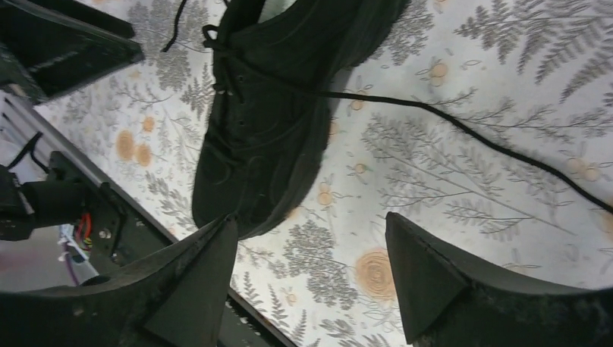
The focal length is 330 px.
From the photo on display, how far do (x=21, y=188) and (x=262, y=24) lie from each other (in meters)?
0.401

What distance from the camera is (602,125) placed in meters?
0.191

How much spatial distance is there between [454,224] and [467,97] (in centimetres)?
9.1

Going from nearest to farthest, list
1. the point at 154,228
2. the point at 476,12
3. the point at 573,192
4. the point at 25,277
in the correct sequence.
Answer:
1. the point at 573,192
2. the point at 476,12
3. the point at 154,228
4. the point at 25,277

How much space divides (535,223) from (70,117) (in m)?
0.591

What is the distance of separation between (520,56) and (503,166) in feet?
0.237

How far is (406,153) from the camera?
0.820ft

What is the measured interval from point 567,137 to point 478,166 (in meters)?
0.053

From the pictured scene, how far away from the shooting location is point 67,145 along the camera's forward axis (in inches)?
19.94

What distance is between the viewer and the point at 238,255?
0.338 meters

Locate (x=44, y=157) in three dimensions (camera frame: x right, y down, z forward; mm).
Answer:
(-425, -25, 535)

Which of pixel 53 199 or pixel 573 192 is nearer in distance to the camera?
pixel 573 192

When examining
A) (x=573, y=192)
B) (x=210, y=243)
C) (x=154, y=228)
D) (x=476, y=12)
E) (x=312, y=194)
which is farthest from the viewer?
(x=154, y=228)

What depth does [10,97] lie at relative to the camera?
60.1 cm

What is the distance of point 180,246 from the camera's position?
0.101 m

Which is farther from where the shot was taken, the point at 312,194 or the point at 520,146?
the point at 312,194

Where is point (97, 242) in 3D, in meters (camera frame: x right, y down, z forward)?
(-0.291, 0.097, 0.457)

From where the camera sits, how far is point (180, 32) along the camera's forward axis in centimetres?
36.9

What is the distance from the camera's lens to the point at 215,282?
11.6 centimetres

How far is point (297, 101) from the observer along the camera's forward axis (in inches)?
8.69

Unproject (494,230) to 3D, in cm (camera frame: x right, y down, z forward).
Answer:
(12.9, 3.9, 22.1)

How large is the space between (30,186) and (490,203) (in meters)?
0.513

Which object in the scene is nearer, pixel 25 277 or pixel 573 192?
pixel 573 192
